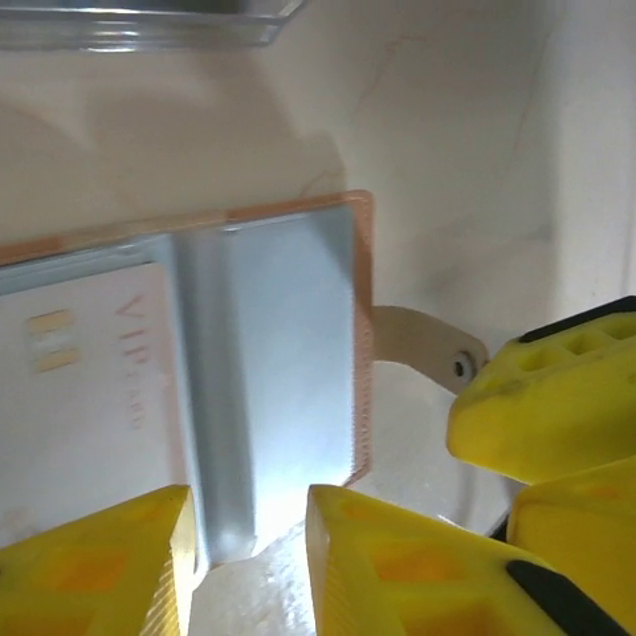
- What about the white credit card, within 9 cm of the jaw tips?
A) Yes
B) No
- A
